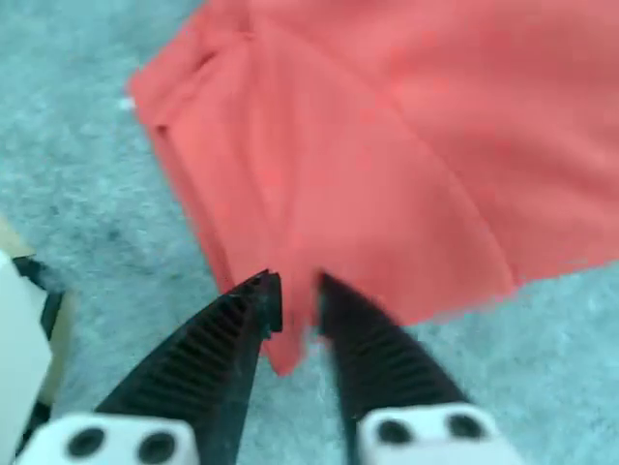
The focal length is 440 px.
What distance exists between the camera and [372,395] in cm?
8.6

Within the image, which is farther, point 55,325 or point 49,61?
point 55,325

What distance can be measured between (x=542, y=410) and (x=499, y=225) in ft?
0.44

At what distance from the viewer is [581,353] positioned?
22.6cm

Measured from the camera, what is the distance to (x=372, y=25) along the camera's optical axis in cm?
13.3

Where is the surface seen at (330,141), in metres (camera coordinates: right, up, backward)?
(0.009, 0.028, -0.145)

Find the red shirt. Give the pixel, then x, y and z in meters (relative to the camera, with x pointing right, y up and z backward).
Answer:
(387, 165), at (0.028, 0.021, -0.151)

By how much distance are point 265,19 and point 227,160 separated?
4.2cm

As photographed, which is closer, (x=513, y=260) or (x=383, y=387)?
(x=383, y=387)

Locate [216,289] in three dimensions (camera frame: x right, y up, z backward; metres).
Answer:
(-0.033, -0.023, -0.163)

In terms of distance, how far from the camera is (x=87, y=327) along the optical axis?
15.7cm

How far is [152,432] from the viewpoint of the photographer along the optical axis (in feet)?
0.24

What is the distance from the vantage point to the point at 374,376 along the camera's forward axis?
0.09m

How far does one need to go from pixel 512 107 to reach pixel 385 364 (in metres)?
0.11

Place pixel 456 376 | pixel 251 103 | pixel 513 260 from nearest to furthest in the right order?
pixel 251 103 < pixel 513 260 < pixel 456 376

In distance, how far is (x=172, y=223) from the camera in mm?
148

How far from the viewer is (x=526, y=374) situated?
0.739 ft
